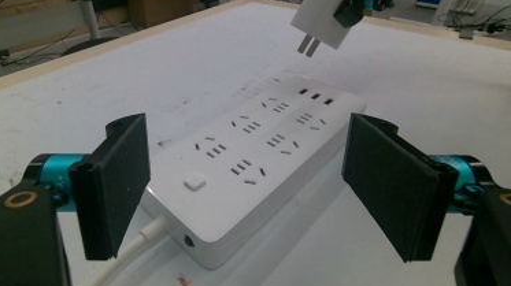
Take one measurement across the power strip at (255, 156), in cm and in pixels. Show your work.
Real size: about 8.8 cm
Edge pixels: (219, 119), (292, 193)
Apparent size = sqrt((292 - 219)^2 + (193 - 119)^2) = 104 px
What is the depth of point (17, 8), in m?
2.053
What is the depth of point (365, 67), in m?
0.416
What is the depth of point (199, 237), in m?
0.172
